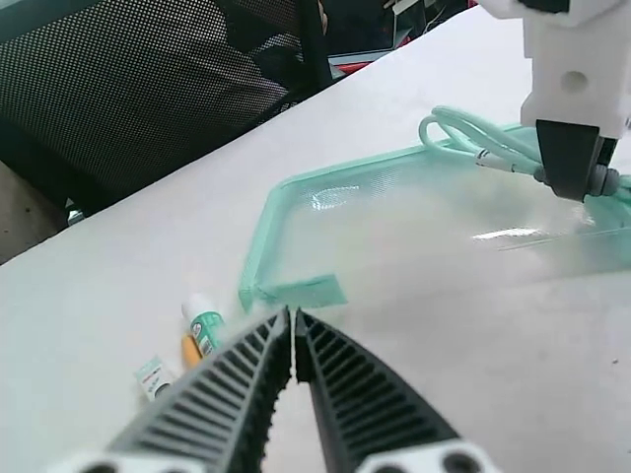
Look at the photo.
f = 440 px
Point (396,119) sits 371 millimeters from the camera.
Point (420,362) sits 211 millimeters from the camera.
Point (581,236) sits 232 millimeters from the camera.
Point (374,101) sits 405 millimeters from the camera.
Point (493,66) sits 384 millimeters from the camera.
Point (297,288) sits 259 millimeters from the camera.
